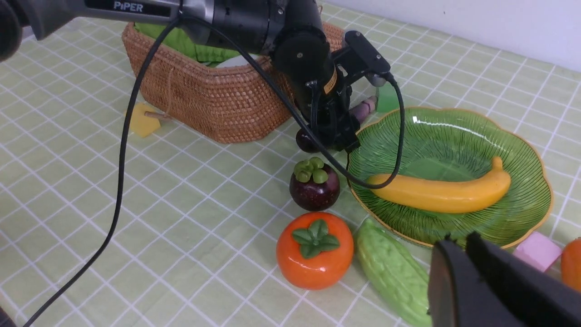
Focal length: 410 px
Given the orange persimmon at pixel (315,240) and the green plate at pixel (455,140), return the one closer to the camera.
The orange persimmon is nearer.
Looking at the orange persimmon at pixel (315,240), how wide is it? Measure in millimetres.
Around 82 millimetres, I'd say.
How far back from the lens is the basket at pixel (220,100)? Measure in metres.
Somewhere near 0.553 metres.
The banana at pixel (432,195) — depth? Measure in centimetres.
Somewhere near 49.4 centimetres.
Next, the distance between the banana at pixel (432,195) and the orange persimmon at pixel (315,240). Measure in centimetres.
16.2 centimetres
